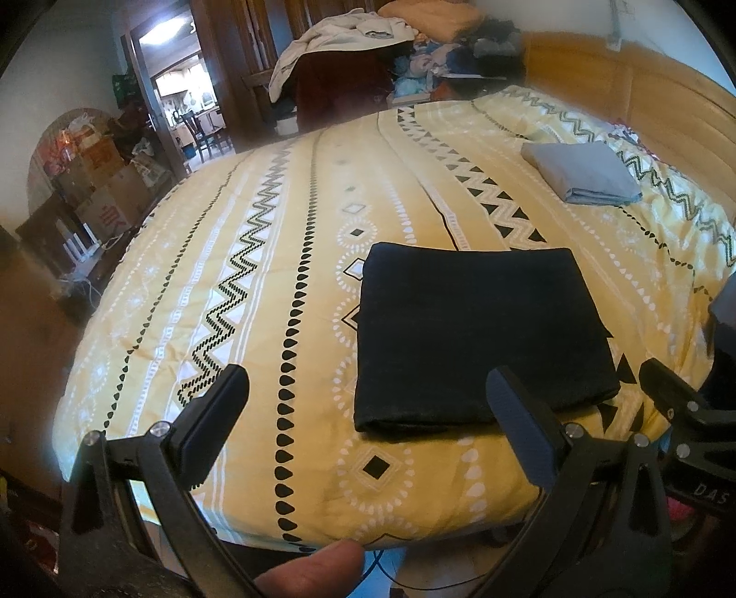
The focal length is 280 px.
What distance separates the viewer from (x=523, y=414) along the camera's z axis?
0.244 ft

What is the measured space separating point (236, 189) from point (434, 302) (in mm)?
763

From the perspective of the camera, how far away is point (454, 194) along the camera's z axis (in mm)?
580

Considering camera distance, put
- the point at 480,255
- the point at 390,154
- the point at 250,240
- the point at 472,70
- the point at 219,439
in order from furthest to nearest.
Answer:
the point at 472,70, the point at 390,154, the point at 250,240, the point at 480,255, the point at 219,439

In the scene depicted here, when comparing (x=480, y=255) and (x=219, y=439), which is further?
(x=480, y=255)

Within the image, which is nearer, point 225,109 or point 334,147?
point 334,147

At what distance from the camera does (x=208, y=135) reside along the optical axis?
11.762ft

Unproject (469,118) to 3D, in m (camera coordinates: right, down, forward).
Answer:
(0.450, -0.742, 0.977)

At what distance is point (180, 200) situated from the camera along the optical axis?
0.863m

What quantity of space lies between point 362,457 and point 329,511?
67 millimetres

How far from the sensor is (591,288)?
341mm

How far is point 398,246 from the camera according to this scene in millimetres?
429

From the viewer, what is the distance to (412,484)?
224 mm

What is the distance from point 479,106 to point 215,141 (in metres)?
4.178

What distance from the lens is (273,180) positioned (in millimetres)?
792

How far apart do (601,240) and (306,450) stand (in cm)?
60.2

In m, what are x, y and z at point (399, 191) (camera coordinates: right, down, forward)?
(0.082, -0.234, 0.617)

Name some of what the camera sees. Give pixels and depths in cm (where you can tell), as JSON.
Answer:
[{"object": "black folded pants", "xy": [479, 336], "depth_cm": 30.2}, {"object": "yellow patterned bed", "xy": [276, 258], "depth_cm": 50.8}, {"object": "wooden headboard", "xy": [663, 97]}, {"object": "folded grey garment", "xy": [582, 173], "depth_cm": 51.4}]
